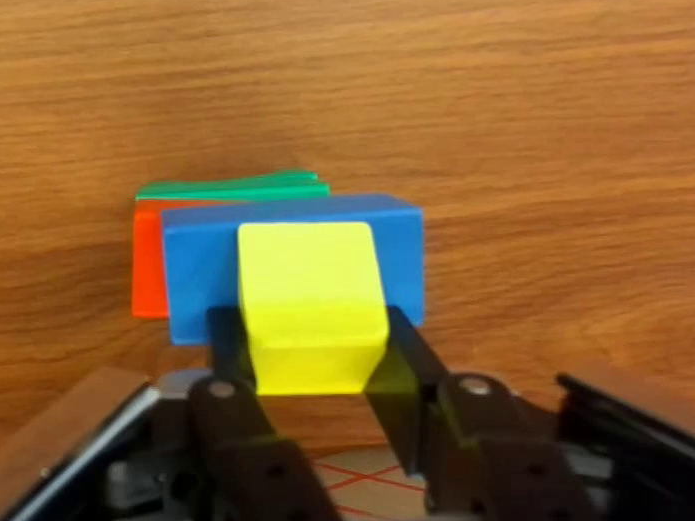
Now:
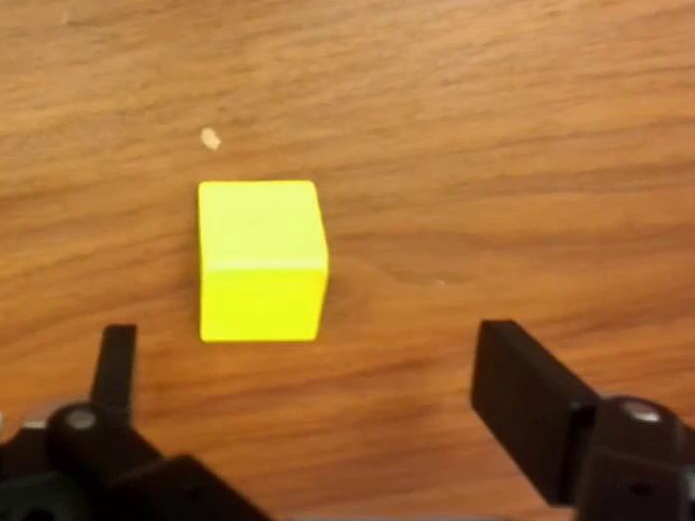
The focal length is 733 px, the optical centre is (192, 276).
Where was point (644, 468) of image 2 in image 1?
on the gripper
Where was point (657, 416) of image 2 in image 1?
on the gripper
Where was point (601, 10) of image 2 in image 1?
out of view
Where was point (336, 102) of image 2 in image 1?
out of view
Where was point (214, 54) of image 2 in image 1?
out of view
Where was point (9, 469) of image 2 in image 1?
on the gripper
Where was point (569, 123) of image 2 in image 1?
out of view
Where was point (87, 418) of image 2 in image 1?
on the gripper
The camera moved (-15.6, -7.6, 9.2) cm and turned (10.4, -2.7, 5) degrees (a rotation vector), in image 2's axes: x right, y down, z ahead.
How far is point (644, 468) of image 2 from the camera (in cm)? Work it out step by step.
In image 1: it moves with the camera, so can't triangulate
Depth ≈ 9.8 cm
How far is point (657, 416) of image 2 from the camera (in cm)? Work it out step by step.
In image 1: it moves with the camera, so can't triangulate
Depth ≈ 11.8 cm
